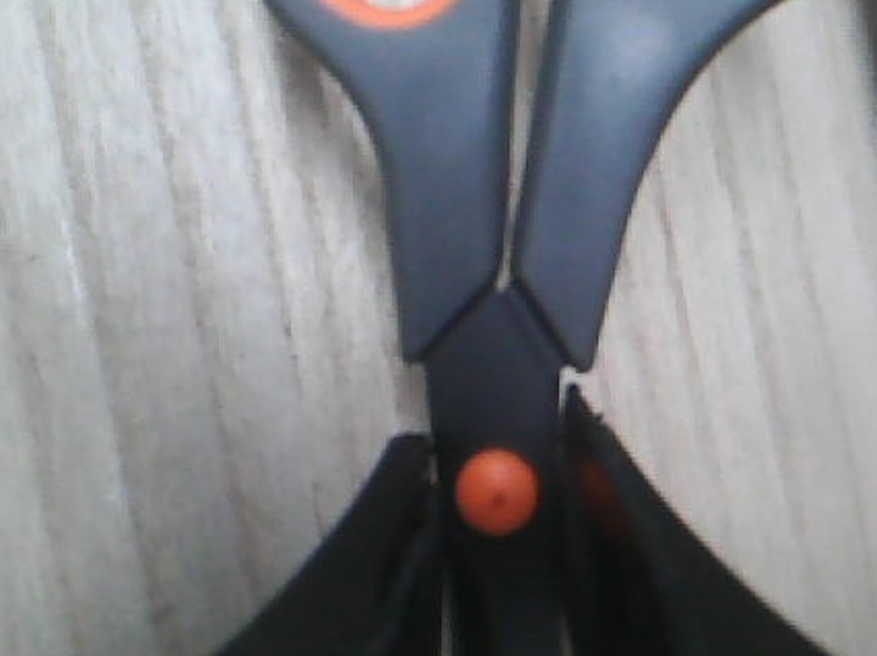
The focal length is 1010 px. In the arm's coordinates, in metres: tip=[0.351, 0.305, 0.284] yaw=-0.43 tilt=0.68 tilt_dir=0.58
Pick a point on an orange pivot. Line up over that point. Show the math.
Orange pivot: pixel (500, 489)
Spot straight below the gripper: (512, 508)
Error right in the picture ≈ -0.006 m
Error up in the picture ≈ 0.003 m
Picture right, in the arm's axes = (cos(yaw), sin(yaw)) = (cos(-0.43), sin(-0.43)) = (0.909, -0.417)
Picture up, in the arm's axes = (-sin(yaw), cos(yaw)) = (0.417, 0.909)
Move = error right × picture right + error up × picture up = -0.006 × (0.909, -0.417) + 0.003 × (0.417, 0.909) = (-0.004, 0.005) m
Goal = tip + move = (0.351, 0.305) + (-0.004, 0.005) = (0.347, 0.310) m
Distance to move = √((-0.004)² + 0.005²) = 0.006 m
Already lined up (within 0.02 m)? 0.006 < 0.02, so yes
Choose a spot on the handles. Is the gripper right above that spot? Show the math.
Handles: pixel (473, 112)
Spot straight below the gripper: (512, 508)
Error right in the picture ≈ -0.011 m
Error up in the picture ≈ 0.041 m
Picture right, in the arm's axes = (cos(yaw), sin(yaw)) = (cos(-0.43), sin(-0.43)) = (0.909, -0.417)
Picture up, in the arm's axes = (-sin(yaw), cos(yaw)) = (0.417, 0.909)
Move = error right × picture right + error up × picture up = -0.011 × (0.909, -0.417) + 0.041 × (0.417, 0.909) = (0.007, 0.042) m
Goal = tip + move = (0.351, 0.305) + (0.007, 0.042) = (0.358, 0.347) m
Distance to move = √(0.007² + 0.042²) = 0.043 m
Lined up (within 0.02 m)? 0.043 ≥ 0.02, so no
